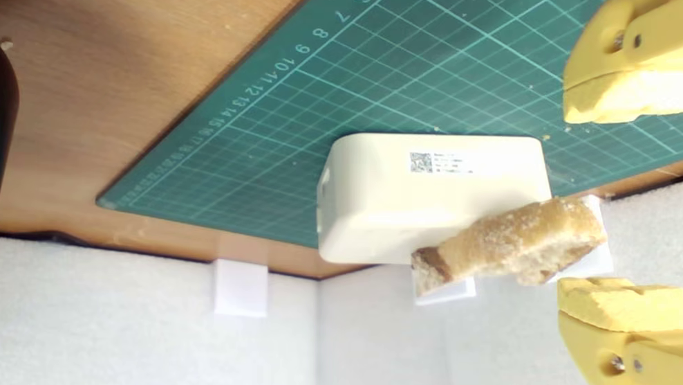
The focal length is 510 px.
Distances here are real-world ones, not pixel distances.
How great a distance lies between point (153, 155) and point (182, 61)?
4.62 inches

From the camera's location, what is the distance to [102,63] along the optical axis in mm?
274

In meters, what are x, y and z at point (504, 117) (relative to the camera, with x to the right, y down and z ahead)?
(0.102, -0.047, 0.341)

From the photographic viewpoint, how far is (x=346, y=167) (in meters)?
0.34

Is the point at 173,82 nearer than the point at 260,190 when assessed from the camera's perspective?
Yes

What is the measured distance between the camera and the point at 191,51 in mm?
269

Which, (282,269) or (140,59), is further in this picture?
(282,269)

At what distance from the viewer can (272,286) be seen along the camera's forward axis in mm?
720

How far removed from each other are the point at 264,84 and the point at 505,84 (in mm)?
137

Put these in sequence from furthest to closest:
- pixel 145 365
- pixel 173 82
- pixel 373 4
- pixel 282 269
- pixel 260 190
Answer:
1. pixel 282 269
2. pixel 145 365
3. pixel 260 190
4. pixel 173 82
5. pixel 373 4

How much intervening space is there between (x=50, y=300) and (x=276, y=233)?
252 millimetres

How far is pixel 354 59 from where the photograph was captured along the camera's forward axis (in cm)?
27.7

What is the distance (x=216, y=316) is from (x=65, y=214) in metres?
0.24

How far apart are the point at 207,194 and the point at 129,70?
17.7cm

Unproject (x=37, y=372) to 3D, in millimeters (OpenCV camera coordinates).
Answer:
(-307, 182, 498)

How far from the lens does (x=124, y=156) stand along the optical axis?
0.38m

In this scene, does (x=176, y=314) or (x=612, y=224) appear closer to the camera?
(x=612, y=224)

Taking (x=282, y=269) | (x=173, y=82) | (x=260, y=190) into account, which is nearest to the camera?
(x=173, y=82)

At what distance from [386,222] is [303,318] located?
0.45 m

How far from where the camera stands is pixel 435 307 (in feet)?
2.00

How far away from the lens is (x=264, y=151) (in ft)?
1.22

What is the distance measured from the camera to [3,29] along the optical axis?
24.5cm

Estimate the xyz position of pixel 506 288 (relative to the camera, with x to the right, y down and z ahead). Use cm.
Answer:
(16.7, 9.7, 54.7)
